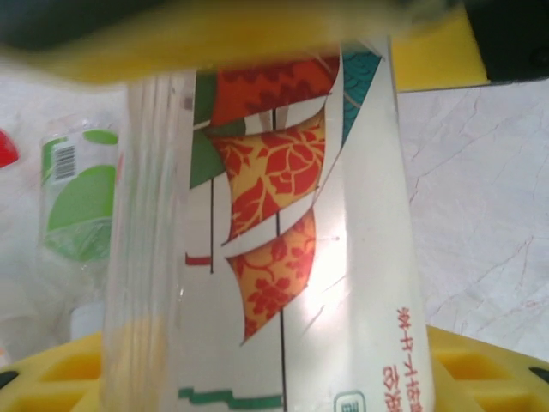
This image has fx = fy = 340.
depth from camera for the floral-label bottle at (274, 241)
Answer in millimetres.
About 54 millimetres.

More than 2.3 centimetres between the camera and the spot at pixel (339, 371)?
Yes.

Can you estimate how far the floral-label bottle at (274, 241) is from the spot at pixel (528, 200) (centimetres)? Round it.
About 27 centimetres.

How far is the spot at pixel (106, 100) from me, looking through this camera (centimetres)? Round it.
About 33 centimetres.

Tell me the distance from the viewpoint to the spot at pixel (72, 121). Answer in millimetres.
About 318 millimetres.

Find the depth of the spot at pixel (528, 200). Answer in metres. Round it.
About 0.25 metres.

